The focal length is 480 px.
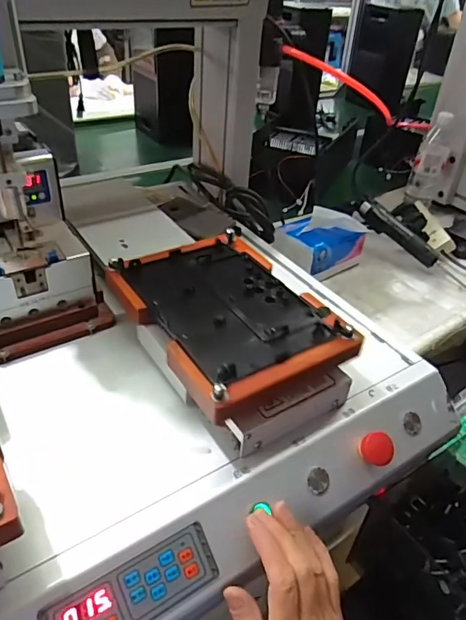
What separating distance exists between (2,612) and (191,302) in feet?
0.890

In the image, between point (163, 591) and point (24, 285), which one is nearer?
point (163, 591)

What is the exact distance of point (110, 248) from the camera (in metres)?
0.577

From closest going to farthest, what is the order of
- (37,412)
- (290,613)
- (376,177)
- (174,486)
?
(290,613) → (174,486) → (37,412) → (376,177)

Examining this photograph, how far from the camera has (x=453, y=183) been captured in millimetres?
1034

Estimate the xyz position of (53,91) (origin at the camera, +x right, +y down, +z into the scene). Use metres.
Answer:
(-0.419, -0.512, 1.122)

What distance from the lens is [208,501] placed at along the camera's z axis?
0.363 m

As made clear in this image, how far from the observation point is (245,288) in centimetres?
47.1

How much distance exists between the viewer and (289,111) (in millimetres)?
1525

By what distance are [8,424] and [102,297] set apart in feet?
0.562

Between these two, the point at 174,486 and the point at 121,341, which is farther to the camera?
the point at 121,341

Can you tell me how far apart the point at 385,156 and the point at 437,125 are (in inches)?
13.14

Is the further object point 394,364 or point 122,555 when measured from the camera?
point 394,364

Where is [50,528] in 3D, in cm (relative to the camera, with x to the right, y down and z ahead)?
(-12.8, 15.4, 33.9)

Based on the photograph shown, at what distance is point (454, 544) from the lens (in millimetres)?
507

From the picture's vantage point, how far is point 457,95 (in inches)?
37.07

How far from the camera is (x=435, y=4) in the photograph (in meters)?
2.100

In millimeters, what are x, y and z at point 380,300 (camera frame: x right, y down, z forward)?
(250, -16, 816)

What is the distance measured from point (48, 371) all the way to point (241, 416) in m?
0.199

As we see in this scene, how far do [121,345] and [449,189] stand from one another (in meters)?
0.857

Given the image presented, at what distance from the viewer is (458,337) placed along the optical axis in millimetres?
786

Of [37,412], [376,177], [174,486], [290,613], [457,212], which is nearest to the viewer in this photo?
[290,613]

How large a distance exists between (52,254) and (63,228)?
5.4 centimetres
